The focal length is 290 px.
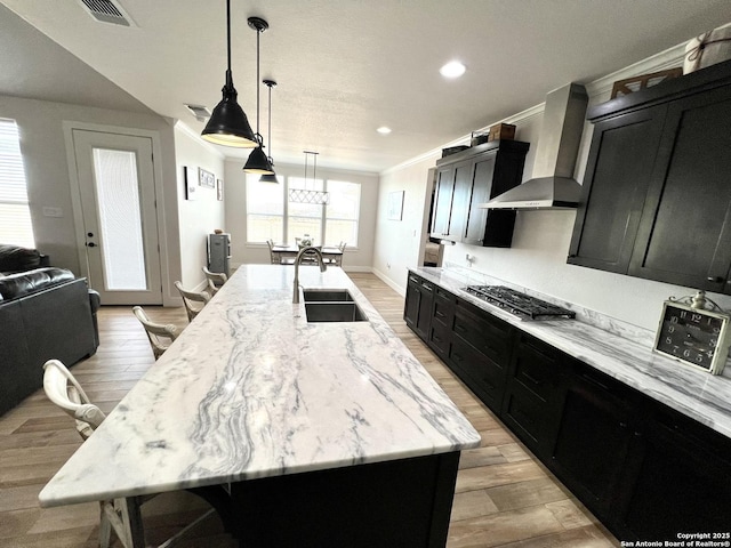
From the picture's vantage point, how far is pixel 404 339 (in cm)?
378

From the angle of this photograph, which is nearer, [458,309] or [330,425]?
[330,425]

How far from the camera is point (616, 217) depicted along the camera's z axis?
5.72 feet

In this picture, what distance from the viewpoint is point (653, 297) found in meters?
1.81

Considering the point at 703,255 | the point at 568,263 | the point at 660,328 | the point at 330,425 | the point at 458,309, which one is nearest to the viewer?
the point at 330,425

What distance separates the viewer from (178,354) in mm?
1253

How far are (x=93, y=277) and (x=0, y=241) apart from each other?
110 centimetres

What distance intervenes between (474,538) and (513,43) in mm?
2801

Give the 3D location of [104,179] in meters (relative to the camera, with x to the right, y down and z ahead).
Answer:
(-3.58, -1.29, 3.94)

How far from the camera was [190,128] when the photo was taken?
4.39 metres

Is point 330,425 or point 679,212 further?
point 679,212

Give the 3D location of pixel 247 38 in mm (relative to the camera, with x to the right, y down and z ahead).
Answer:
(-781, -1559, 1901)

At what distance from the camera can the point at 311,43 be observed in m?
1.94

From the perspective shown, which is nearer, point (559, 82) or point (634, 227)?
point (634, 227)

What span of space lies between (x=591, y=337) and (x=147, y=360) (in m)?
3.84

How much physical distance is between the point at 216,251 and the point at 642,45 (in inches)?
242

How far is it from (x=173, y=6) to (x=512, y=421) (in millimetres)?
3476

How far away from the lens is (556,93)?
228cm

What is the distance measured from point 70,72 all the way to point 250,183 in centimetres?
404

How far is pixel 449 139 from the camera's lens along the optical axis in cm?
399

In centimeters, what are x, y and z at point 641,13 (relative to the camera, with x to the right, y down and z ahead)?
(139, -132, 145)

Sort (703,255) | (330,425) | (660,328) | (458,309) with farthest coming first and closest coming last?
(458,309)
(660,328)
(703,255)
(330,425)

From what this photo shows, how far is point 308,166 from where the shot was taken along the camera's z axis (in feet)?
23.0
